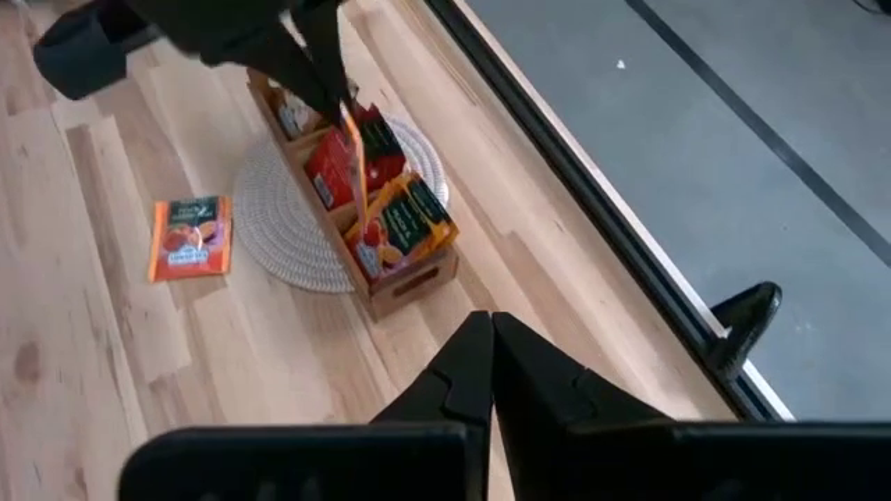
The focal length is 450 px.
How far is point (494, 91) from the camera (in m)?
0.489
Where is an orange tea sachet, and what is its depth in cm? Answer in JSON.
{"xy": [192, 221], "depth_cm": 39.9}
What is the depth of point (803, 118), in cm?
163.1
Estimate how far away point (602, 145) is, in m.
1.529
